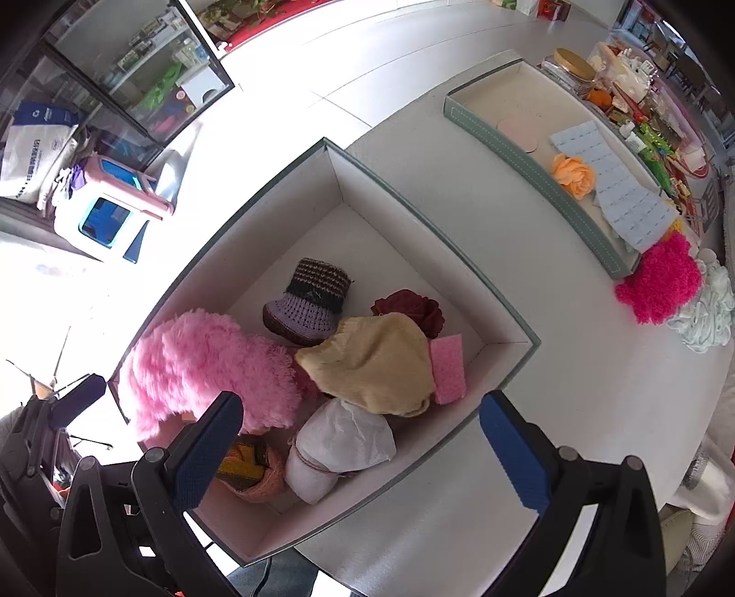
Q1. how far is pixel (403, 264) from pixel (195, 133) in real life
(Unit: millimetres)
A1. 1373 mm

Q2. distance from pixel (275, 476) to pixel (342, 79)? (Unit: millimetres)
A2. 1367 mm

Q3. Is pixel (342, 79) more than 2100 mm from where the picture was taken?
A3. No

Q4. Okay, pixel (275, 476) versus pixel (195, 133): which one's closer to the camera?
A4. Pixel (275, 476)

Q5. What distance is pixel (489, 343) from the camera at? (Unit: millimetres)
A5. 232 mm

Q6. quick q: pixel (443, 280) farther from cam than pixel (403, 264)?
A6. No

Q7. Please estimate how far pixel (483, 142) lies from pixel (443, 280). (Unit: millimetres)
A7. 189 mm

